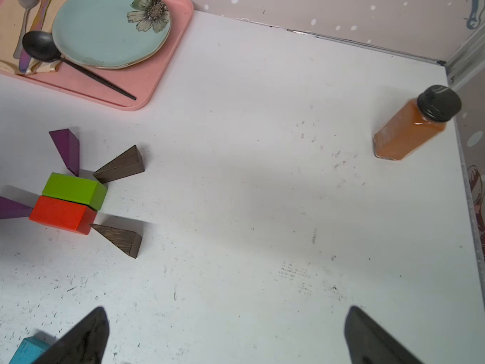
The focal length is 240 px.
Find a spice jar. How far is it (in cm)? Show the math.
Position in the image: (421, 120)
Edge pixels: (403, 106), (427, 140)
Span in the image = sqrt((427 - 403)^2 + (140 - 106)^2) = 42 px
Physical span ≈ 5.2 cm
Depth = focal length * physical span / span in the image = 240 * 5.2 / 42 = 29.7 cm
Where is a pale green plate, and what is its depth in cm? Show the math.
Position in the image: (112, 22)
Edge pixels: (52, 27), (170, 27)
Span in the image = 170 - 52 = 118 px
Physical span ≈ 19.6 cm
Depth = focal length * physical span / span in the image = 240 * 19.6 / 118 = 39.9 cm
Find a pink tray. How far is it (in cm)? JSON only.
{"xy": [138, 78], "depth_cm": 39.7}
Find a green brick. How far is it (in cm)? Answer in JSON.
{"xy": [67, 188], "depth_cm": 29.5}
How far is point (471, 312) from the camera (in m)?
0.294
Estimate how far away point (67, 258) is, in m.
0.292
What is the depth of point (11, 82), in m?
0.385
